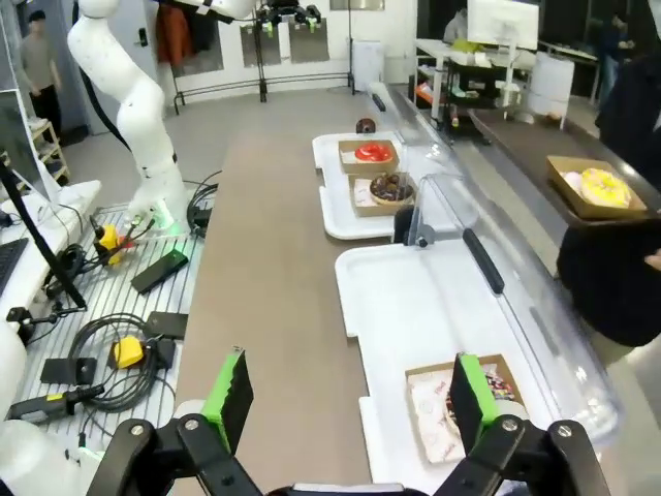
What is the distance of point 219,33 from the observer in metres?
3.548

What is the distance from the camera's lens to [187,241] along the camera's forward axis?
957 millimetres

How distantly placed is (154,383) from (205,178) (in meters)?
2.222

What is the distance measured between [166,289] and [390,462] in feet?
2.169

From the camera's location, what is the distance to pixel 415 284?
607 mm

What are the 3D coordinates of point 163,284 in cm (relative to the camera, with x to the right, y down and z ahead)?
(-40.5, 6.5, 84.8)

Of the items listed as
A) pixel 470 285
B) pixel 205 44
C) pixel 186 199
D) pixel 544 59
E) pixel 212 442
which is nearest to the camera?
pixel 212 442

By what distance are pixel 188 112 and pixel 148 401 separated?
3989 mm

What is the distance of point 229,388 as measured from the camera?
0.417 ft

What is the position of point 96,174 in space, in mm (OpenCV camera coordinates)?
(-2113, -755, 2872)

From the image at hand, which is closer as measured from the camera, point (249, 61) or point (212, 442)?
point (212, 442)

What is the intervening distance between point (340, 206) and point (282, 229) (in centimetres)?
13.3

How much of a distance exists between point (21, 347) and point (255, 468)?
1.029 feet

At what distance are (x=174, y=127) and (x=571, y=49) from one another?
523.1 centimetres

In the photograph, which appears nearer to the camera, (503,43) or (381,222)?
(381,222)

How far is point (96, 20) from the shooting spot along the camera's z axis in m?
0.609

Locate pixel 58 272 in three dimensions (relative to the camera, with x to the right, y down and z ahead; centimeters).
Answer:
(-53.7, 2.8, 60.3)

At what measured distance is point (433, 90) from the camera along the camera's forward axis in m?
3.122

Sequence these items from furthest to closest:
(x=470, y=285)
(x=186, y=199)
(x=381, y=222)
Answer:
1. (x=186, y=199)
2. (x=381, y=222)
3. (x=470, y=285)

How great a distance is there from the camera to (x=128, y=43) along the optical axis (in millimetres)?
3009

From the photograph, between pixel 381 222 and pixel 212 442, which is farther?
pixel 381 222

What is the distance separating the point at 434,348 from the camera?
0.516 meters

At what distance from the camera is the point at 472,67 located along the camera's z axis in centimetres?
272.4
